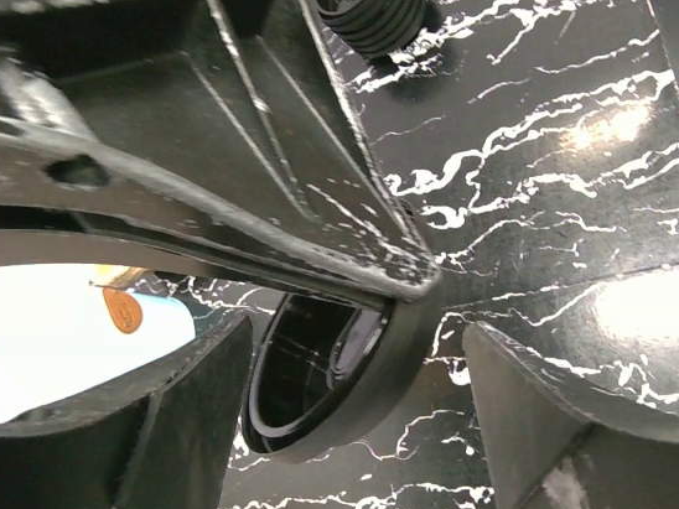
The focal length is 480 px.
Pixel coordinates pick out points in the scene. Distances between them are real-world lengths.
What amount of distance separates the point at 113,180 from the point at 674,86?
0.397 metres

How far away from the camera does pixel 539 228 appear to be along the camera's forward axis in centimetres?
37.0

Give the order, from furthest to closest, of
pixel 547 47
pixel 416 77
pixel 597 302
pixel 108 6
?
pixel 416 77 → pixel 547 47 → pixel 597 302 → pixel 108 6

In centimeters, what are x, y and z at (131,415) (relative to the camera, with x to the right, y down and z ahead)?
(-3.2, 2.5, 7.6)

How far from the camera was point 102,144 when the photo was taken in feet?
0.249

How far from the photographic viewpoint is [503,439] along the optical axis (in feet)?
0.351

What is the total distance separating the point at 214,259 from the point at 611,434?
79 millimetres

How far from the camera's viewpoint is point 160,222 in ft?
0.296

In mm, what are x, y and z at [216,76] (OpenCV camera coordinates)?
(-25, -36, 100)

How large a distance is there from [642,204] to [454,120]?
17.0cm

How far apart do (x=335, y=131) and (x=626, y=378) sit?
30.5 cm

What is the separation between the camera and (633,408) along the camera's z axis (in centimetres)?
7.9

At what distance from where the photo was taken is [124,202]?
84 millimetres

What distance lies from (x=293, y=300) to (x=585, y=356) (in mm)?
249

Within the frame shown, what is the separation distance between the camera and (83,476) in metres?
0.061

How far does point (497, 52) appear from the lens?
0.420 metres

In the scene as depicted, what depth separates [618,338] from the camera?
325mm

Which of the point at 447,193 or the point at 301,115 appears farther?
the point at 447,193

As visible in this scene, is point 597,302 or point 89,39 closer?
point 89,39

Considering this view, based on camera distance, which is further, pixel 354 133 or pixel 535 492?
pixel 354 133

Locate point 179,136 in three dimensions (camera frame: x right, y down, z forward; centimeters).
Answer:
(-3.0, -2.2, 9.2)

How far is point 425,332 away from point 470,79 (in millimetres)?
365

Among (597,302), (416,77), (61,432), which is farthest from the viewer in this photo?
(416,77)
